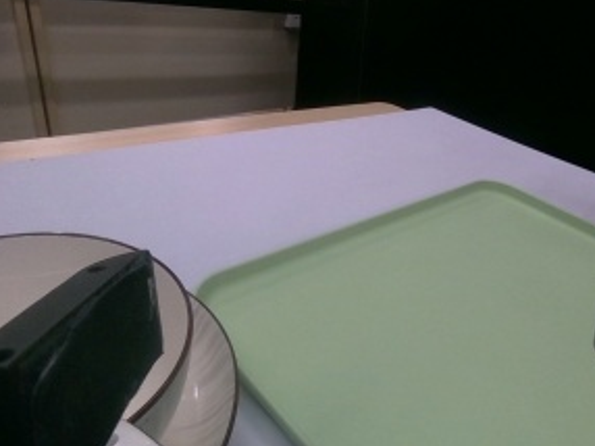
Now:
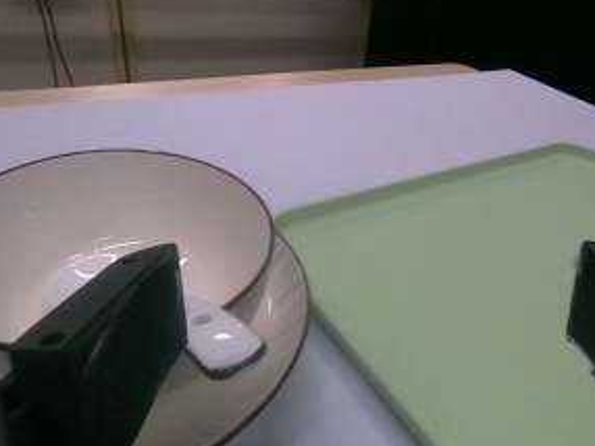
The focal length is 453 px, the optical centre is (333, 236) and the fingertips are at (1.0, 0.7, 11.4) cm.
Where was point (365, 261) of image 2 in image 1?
[294, 322]
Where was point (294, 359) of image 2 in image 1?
out of view
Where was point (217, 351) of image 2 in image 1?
out of view
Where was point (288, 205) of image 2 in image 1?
[213, 268]
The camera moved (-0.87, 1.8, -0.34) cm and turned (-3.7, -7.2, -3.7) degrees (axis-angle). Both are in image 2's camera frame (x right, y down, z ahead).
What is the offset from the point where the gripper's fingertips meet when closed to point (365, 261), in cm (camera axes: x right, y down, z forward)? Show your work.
Same point in image 1: (294, 322)
Lens distortion: small
With the camera's turn undone = (294, 322) rotated by (3.7, 7.2, 3.7) degrees = (347, 291)
Disparity in y = 291 - 261 = 30 px
Pixels from centre = 291 - 236 = 55 px
Depth = (focal length × move down - pixels from centre × move ahead) / disparity = (453 × 1.8 - 55 × (-0.34)) / 30 = (815.4 - (-18.7)) / 30 = 834.1 / 30 = 27.8 cm
Right of the camera = (x - centre x) × depth / focal length = (365 - 333) × 27.8 / 453 = 2.0 cm
Down from the camera = (y - centre y) × depth / focal length = (261 - 236) × 27.8 / 453 = 1.5 cm
Offset = (right, down, depth) - fingertips = (2.0, 1.5, 27.8) - (1.0, 0.7, 11.4) = (1.0, 0.8, 16.4) cm
Between the fingers? no
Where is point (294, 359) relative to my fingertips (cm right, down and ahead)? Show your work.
Same point in image 1: out of view, so can't triangulate
Estimated depth ≈ 17.8 cm
Right of the camera = (x - centre x) × depth / focal length = (294 - 333) × 17.8 / 453 = -1.5 cm
Down from the camera = (y - centre y) × depth / focal length = (359 - 236) × 17.8 / 453 = 4.8 cm
Offset = (right, down, depth) - fingertips = (-1.5, 4.8, 17.8) - (1.0, 0.7, 11.4) = (-2.5, 4.1, 6.4) cm
Between the fingers? no
